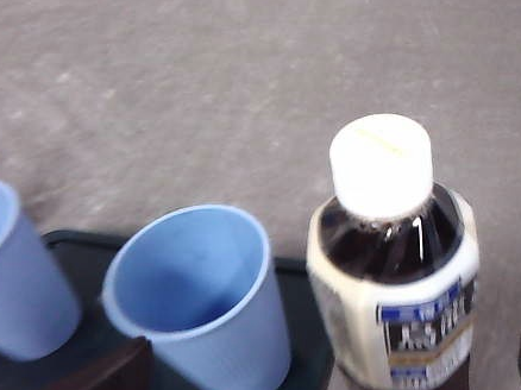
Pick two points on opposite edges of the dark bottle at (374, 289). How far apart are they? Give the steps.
Actual span ~ 5.7 cm
Endpoints: (313, 289), (475, 289)
Apparent span = 475 - 313 = 162 px
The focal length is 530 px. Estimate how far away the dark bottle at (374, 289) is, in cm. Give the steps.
Distance from the camera = focal length * actual span / apparent span = 530 * 5.7 / 162 = 18.6 cm
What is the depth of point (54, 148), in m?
0.522
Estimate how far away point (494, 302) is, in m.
0.353
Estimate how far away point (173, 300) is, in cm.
31.3
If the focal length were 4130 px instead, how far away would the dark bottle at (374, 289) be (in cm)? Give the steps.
Distance from the camera = focal length * actual span / apparent span = 4130 * 5.7 / 162 = 145.3 cm
